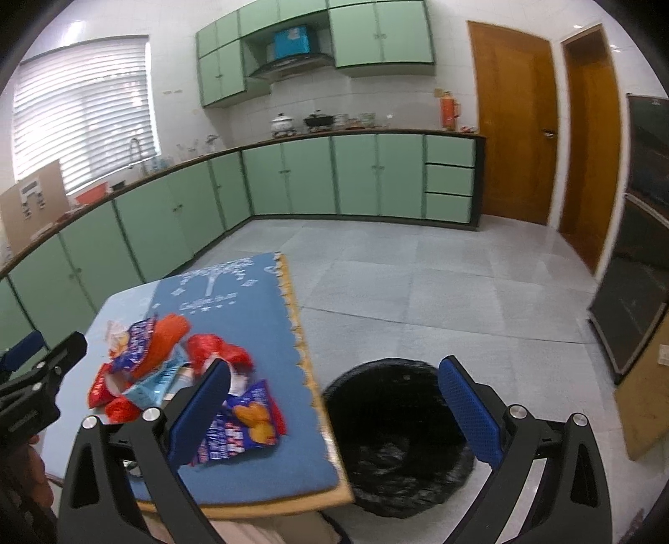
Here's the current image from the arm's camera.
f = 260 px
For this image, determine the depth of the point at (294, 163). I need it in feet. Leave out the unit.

6.7

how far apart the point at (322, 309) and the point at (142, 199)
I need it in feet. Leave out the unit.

4.6

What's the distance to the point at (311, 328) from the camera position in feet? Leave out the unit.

3.7

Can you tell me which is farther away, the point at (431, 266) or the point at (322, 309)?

point at (431, 266)

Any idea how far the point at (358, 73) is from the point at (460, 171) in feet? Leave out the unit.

4.0

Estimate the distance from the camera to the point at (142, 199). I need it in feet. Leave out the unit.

4.2

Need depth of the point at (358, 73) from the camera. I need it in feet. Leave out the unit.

5.4

